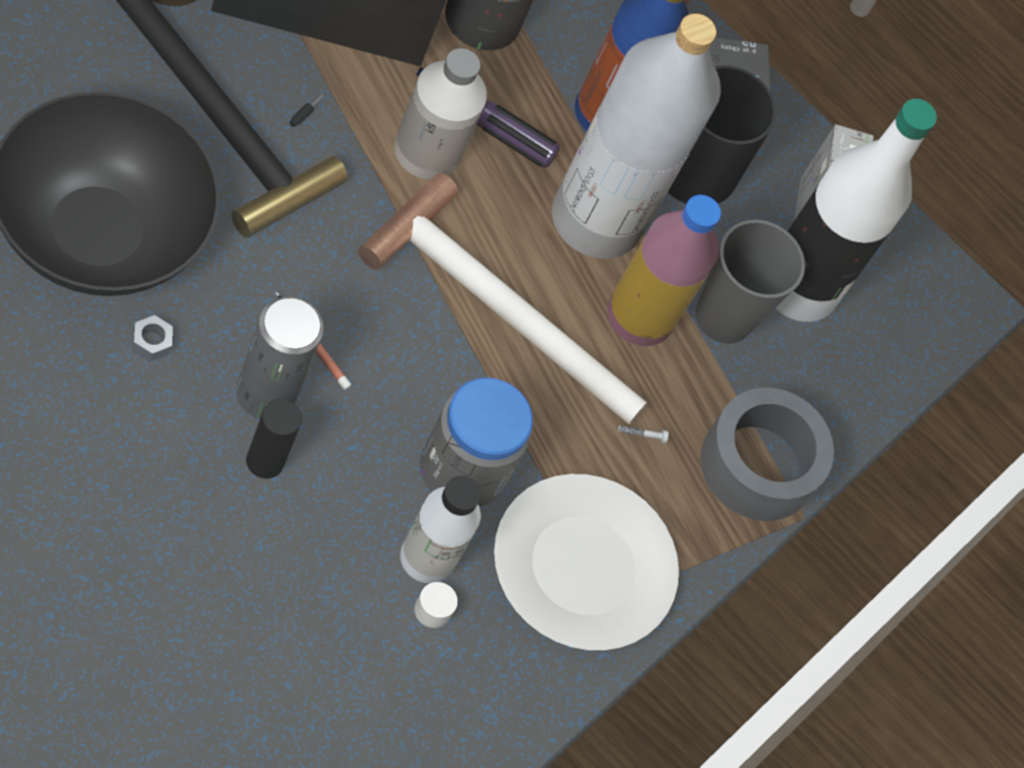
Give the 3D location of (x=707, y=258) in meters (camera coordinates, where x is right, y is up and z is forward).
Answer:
(0.168, 0.108, 2.364)

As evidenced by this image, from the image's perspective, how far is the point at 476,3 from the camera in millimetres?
2519

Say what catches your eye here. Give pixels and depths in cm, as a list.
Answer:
- nut [155,328]: 236.1 cm
- jar [478,437]: 227.2 cm

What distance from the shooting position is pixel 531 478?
239.3cm

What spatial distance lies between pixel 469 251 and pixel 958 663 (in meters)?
1.152

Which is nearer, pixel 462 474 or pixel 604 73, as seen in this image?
pixel 462 474

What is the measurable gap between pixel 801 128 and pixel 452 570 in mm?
603

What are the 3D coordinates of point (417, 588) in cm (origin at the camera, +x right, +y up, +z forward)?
(-8.0, -17.2, 232.0)

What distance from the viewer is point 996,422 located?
11.584 ft

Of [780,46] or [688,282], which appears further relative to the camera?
[780,46]

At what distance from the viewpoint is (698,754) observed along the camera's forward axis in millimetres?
3222

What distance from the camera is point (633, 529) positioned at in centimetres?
238.3

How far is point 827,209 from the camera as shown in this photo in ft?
7.855

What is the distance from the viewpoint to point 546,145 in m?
2.519

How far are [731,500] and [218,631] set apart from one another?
0.471 m

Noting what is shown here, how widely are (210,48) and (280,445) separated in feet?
1.435

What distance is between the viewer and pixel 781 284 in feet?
8.077
